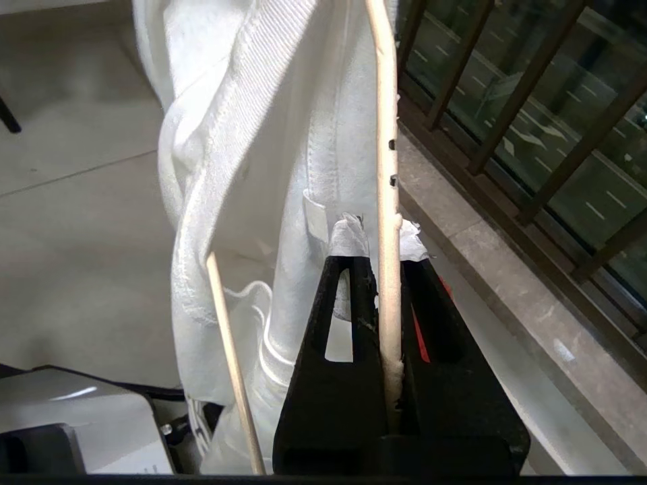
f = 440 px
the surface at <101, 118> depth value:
46.4 inches.
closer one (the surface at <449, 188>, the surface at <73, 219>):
The surface at <449, 188>.
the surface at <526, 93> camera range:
25.8 inches.
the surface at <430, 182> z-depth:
33.1 inches.
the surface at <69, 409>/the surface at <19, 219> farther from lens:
The surface at <19, 219>.
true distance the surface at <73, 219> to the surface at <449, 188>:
32.5 inches.
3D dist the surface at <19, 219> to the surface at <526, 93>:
41.3 inches.
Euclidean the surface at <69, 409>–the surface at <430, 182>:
27.0 inches.
